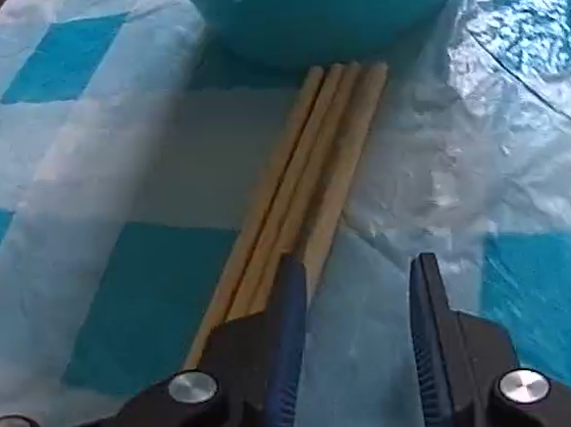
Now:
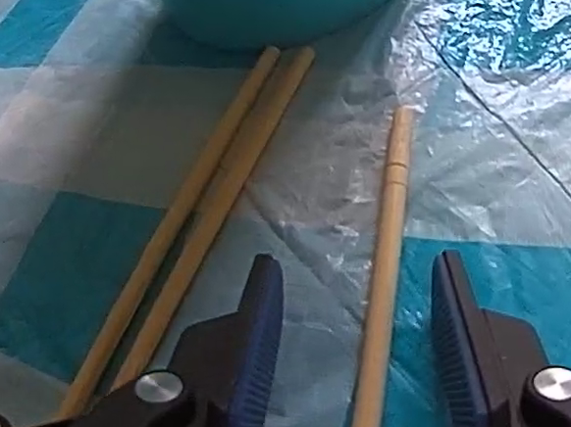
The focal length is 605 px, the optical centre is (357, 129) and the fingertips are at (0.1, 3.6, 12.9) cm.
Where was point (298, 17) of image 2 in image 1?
[350, 32]
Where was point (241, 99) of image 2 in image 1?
[296, 116]
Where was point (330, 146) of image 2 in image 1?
[406, 154]
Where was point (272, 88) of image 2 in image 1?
[325, 104]
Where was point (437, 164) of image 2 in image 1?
[514, 162]
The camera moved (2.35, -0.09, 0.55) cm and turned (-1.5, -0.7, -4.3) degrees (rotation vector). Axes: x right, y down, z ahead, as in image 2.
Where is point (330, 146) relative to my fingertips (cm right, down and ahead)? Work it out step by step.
In image 1: (406, 154)
Lens distortion: small
With the camera's turn undone = (406, 154) rotated by (1.5, 0.7, 4.3) degrees = (412, 142)
Disparity in x = 412 − 330 = 82 px
Pixels from centre = 412 − 357 = 55 px
Depth = (focal length × move right − pixels from centre × move ahead) / disparity = (605 × 2.35 − 55 × 0.55) / 82 = (1421.75 − 30.25) / 82 = 1391.5 / 82 = 17.0 cm
Right of the camera = (x − centre x) × depth / focal length = (330 − 357) × 17.0 / 605 = -0.8 cm
Down from the camera = (y − centre y) × depth / focal length = (146 − 129) × 17.0 / 605 = 0.5 cm
From the fingertips = (right, down, depth) − fingertips = (-0.8, 0.5, 17.0) − (0.1, 3.6, 12.9) = (-0.9, -3.1, 4.1) cm
Would closing now pinch that exact spot? no
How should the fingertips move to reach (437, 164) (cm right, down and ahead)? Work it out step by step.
In image 1: (514, 162)
Lens distortion: small
With the camera's turn undone = (514, 162) rotated by (1.5, 0.7, 4.3) degrees = (519, 158)
Disparity in x = 519 − 437 = 82 px
Pixels from centre = 519 − 357 = 162 px
Depth = (focal length × move right − pixels from centre × move ahead) / disparity = (605 × 2.35 − 162 × 0.55) / 82 = (1421.75 − 89.1) / 82 = 1332.65 / 82 = 16.3 cm
Right of the camera = (x − centre x) × depth / focal length = (437 − 357) × 16.3 / 605 = 2.2 cm
Down from the camera = (y − centre y) × depth / focal length = (164 − 129) × 16.3 / 605 = 0.9 cm
From the fingertips = (right, down, depth) − fingertips = (2.2, 0.9, 16.3) − (0.1, 3.6, 12.9) = (2.1, -2.7, 3.4) cm
Would closing now pinch that exact spot? no
